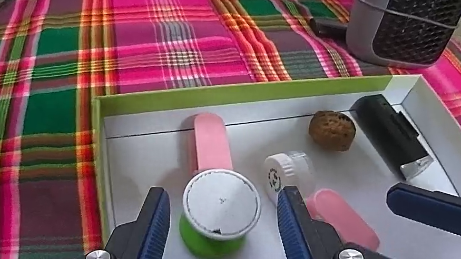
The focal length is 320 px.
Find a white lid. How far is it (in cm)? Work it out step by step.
Location: (221, 202)
Endpoints: (183, 204), (260, 204)
Size in pixels = 260 - 183 = 77 px
Physical size ≈ 3.3 cm
Depth = focal length · physical size / size in pixels = 320 · 3.3 / 77 = 13.7 cm
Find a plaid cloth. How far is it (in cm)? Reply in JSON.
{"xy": [203, 15], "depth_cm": 29.2}
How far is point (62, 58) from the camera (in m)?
0.22
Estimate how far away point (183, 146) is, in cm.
18.9
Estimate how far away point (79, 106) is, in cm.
19.6
